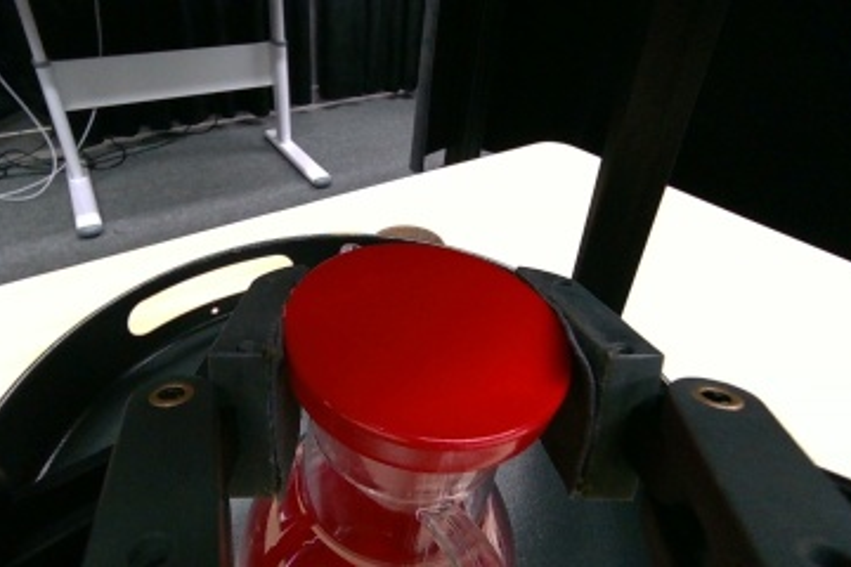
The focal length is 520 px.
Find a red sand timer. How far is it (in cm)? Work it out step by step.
Pixel: (426, 346)
Edge pixels: (300, 397), (532, 441)
Apparent size = sqrt((532 - 300)^2 + (441 - 397)^2) = 236 px
Real size ≈ 3.3 cm
Depth = focal length * real size / apparent size = 520 * 3.3 / 236 = 7.3 cm
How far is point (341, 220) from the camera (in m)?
0.371
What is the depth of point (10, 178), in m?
1.773
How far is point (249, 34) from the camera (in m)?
1.986
